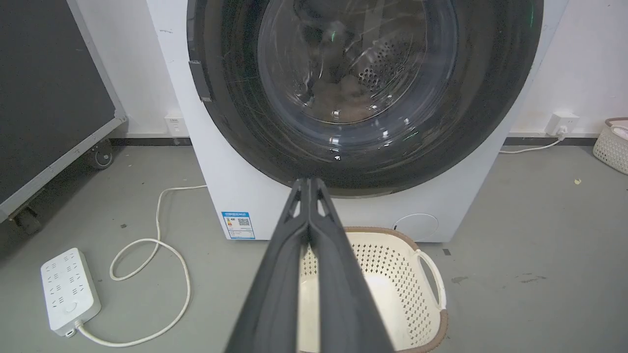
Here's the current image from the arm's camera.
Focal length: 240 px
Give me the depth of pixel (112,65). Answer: The camera is 944 millimeters from pixel (112,65).
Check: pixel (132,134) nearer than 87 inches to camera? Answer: yes
